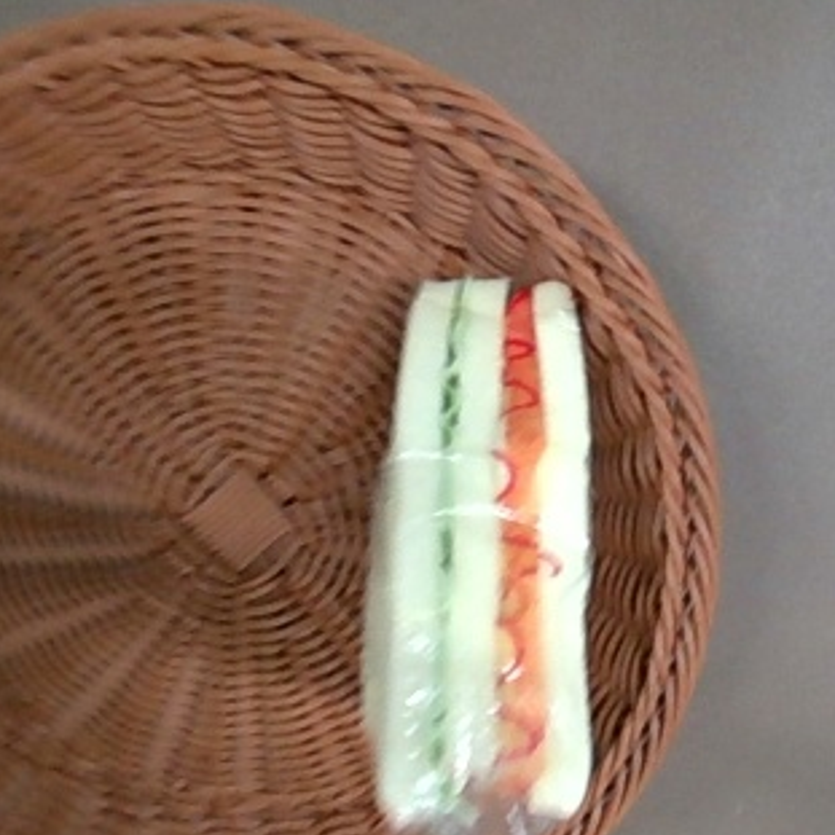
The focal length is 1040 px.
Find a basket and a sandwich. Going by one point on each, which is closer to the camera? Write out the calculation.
Basket: at (68, 541), depth ≈ 34.3 cm
Sandwich: at (489, 557), depth ≈ 25.2 cm
Compare the depths: 25.2 < 34.3
Closer to the camera: sandwich
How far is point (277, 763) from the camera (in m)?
0.36
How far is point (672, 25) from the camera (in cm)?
31.1
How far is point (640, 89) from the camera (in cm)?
31.6
